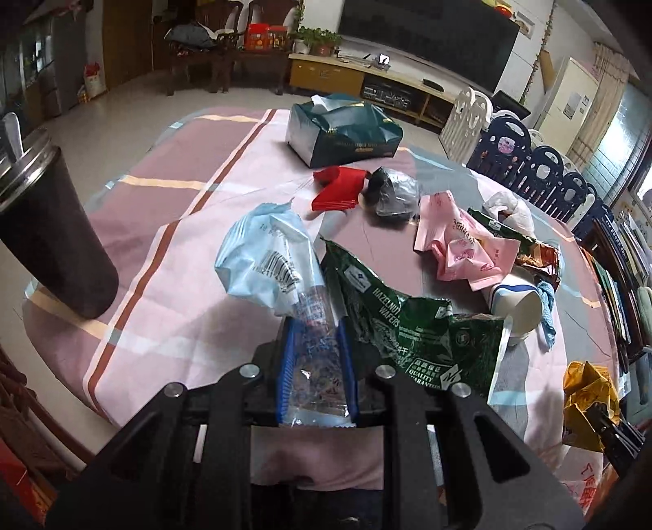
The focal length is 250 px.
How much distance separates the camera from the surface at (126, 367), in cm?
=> 14 centimetres
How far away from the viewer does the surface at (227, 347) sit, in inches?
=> 6 inches
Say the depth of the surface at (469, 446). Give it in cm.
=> 4 centimetres
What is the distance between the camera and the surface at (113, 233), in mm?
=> 206 millimetres
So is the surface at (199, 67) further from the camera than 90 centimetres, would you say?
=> yes
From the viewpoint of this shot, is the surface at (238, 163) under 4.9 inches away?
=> no
